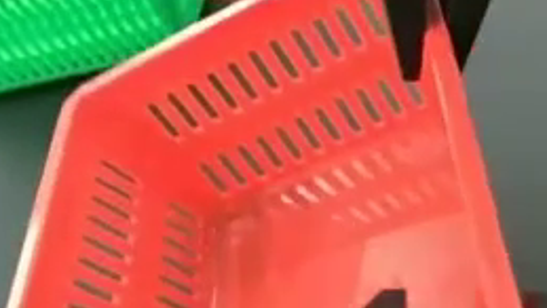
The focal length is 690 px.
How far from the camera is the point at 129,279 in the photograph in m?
0.197

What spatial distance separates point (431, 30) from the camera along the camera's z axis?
15.3 cm

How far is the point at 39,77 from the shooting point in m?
0.370

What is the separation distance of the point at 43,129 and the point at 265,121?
16.0 cm

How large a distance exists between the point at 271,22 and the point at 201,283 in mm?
83

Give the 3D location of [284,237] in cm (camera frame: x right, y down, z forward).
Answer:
(0.4, 2.7, 22.4)

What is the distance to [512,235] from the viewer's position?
0.203 m

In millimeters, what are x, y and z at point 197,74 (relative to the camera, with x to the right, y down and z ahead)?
(-22, -24, 218)

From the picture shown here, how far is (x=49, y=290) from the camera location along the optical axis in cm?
17.4

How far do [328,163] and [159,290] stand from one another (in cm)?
6.6

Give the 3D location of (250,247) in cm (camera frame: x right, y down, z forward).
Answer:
(-0.7, 3.1, 22.8)

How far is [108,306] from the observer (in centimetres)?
18.6

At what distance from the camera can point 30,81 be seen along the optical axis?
37.2 cm

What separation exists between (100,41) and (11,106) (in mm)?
61

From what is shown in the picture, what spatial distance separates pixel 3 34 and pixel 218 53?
0.571 ft

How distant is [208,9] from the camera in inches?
14.88

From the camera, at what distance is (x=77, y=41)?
0.350 m

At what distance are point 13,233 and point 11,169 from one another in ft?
0.147
